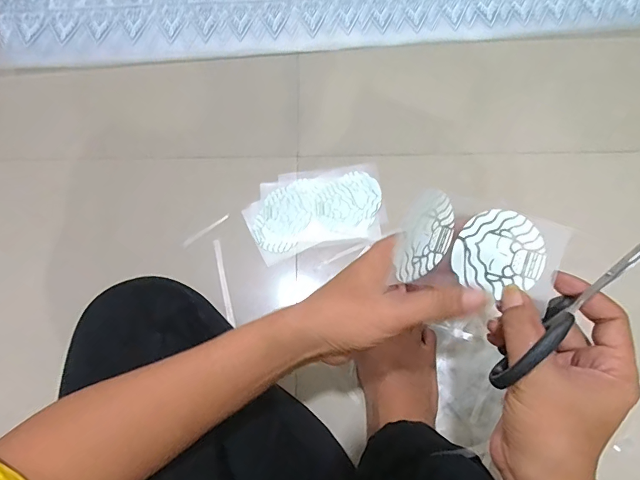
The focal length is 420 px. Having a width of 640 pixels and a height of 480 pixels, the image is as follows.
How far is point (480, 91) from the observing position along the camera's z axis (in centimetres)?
58.8

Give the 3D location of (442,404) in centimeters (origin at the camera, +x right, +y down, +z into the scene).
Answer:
(15.1, 20.4, 51.7)

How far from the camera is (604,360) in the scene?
0.941ft

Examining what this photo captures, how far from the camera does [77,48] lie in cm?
65.4

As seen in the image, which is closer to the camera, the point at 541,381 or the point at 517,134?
the point at 541,381

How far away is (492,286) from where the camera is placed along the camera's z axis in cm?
32.2

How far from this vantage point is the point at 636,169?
0.560 m

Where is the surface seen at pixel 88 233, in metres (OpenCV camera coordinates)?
(-0.326, -0.009, 0.590)

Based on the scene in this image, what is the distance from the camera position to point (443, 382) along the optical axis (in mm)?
525

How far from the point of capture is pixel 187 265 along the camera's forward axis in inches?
22.57

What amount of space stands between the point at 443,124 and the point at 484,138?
6.1 centimetres

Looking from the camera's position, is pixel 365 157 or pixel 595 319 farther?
pixel 365 157

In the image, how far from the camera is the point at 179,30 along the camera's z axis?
0.660 m

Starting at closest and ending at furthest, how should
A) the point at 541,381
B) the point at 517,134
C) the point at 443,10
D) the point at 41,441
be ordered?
1. the point at 541,381
2. the point at 41,441
3. the point at 517,134
4. the point at 443,10

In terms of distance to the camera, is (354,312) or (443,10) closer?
(354,312)

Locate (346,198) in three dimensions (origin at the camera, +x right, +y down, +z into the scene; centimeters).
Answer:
(3.7, -5.8, 58.5)

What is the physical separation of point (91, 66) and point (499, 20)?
0.635 metres

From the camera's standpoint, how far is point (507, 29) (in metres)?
0.645

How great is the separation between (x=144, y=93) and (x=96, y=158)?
11.6 centimetres

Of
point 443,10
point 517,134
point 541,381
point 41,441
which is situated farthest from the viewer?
point 443,10

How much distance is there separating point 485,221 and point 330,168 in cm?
31.4

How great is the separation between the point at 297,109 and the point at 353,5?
0.203 m

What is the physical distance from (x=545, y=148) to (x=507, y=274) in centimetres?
35.3
